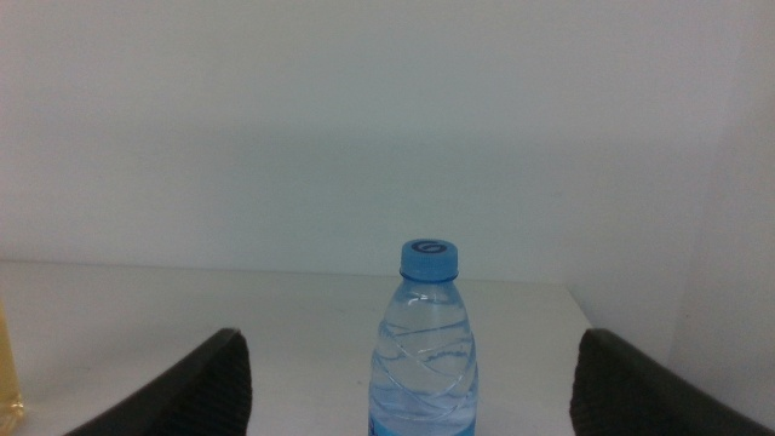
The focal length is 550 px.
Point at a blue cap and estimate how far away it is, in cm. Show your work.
Position in the image: (429, 254)
Edges: (401, 260), (457, 260)
Size in pixels = 457 - 401 = 56 px
Physical size ≈ 3.1 cm
Distance from the camera = focal length · physical size / size in pixels = 550 · 3.1 / 56 = 30.4 cm
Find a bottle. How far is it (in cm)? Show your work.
Position in the image: (424, 386)
Edges: (378, 337), (472, 337)
Size in pixels = 472 - 378 = 94 px
Physical size ≈ 5.5 cm
Distance from the camera = focal length · physical size / size in pixels = 550 · 5.5 / 94 = 32.2 cm
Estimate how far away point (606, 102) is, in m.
0.579
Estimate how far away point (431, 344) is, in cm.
29.9
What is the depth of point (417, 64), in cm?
57.1
